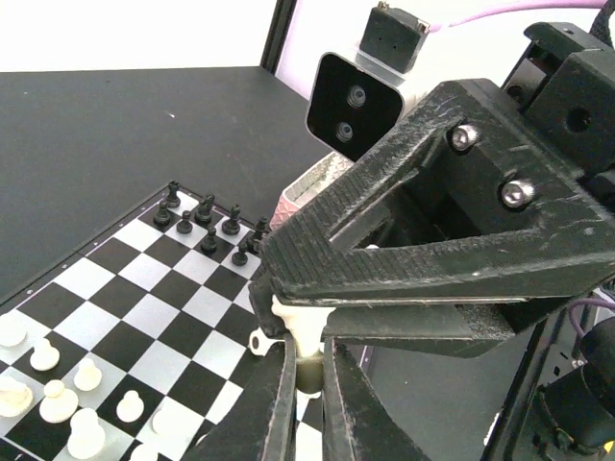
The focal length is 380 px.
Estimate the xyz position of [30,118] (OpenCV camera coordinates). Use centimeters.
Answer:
(-33.1, -13.6, 44.2)

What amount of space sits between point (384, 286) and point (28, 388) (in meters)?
0.253

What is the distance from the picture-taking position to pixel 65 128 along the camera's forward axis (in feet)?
1.478

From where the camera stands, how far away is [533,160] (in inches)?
3.70

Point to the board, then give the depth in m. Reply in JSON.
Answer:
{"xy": [145, 318], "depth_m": 0.295}

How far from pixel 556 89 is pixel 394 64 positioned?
63 millimetres

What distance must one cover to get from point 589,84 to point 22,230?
1.323 ft

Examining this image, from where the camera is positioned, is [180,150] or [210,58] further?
[210,58]

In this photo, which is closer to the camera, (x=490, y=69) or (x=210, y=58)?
(x=490, y=69)

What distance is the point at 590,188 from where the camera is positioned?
0.091 meters

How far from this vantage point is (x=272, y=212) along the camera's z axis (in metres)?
0.469

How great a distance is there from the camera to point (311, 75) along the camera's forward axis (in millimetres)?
804

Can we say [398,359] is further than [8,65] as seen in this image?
No

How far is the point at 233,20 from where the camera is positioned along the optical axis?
725 millimetres

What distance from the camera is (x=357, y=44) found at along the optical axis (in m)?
0.151

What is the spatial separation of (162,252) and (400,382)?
0.253 meters

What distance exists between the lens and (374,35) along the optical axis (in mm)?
143

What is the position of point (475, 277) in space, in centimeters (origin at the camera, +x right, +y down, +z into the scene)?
(3.6, 1.0, 8.1)
